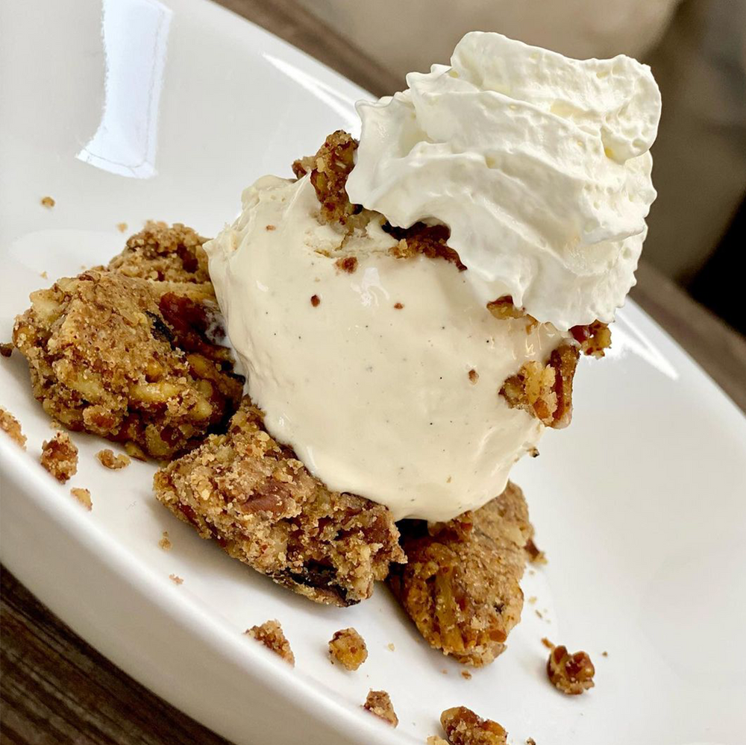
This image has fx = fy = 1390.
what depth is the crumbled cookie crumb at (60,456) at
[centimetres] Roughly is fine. around 23 centimetres
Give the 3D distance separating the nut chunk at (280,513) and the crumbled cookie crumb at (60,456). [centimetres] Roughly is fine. around 4 centimetres
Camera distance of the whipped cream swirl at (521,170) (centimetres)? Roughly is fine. around 24 centimetres
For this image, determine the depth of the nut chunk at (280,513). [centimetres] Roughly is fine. around 24 centimetres
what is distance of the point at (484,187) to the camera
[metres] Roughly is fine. around 0.24 metres
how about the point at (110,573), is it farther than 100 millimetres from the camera yes
